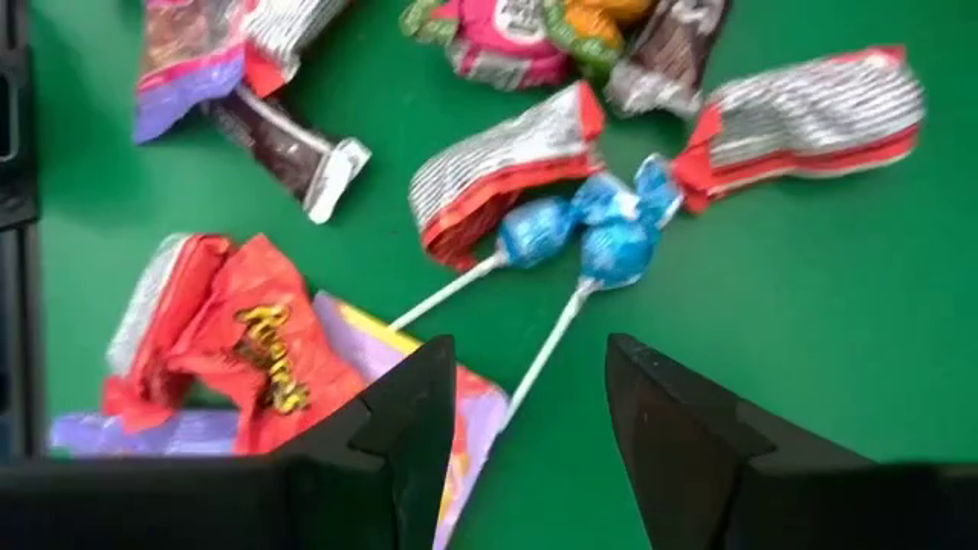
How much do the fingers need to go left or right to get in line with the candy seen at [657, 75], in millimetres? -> Roughly 43 mm right for the candy seen at [657, 75].
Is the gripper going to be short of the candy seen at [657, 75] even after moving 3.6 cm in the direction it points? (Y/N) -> Y
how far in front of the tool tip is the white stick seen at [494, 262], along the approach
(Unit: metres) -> About 0.055 m along the axis.
